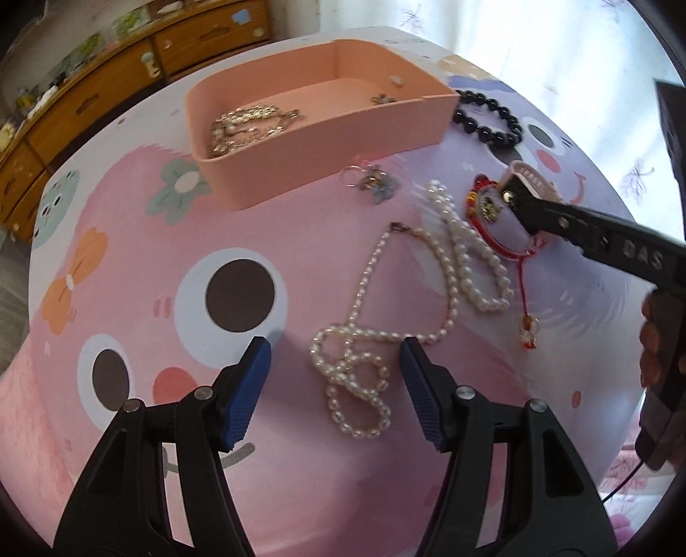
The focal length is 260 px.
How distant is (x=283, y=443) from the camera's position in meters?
0.11

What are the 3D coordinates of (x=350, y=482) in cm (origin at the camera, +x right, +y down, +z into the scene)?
(0.7, 10.6, 10.0)

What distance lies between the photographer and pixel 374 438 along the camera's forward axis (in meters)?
0.11

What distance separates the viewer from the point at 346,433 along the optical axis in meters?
0.11

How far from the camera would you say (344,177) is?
17.0 centimetres

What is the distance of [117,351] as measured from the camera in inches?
4.73

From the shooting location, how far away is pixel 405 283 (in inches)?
5.55

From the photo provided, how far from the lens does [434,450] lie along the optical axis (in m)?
0.11

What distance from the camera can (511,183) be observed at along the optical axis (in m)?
0.14

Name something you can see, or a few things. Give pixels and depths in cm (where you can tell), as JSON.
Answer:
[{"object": "flower charm", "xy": [373, 182], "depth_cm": 15.6}, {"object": "coiled pearl necklace", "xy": [365, 343]}, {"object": "pink tray", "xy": [326, 146], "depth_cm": 14.5}]

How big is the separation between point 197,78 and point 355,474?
1.435 ft

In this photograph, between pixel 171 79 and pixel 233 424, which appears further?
pixel 171 79

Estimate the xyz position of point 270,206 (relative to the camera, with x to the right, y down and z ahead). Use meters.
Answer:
(-0.042, -0.040, 0.160)

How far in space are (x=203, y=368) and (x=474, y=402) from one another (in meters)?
0.13

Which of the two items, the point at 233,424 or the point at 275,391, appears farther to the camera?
the point at 275,391

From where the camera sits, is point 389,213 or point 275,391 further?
point 389,213

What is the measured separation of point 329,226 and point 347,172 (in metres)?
0.04

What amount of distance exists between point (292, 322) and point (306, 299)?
0.047 ft
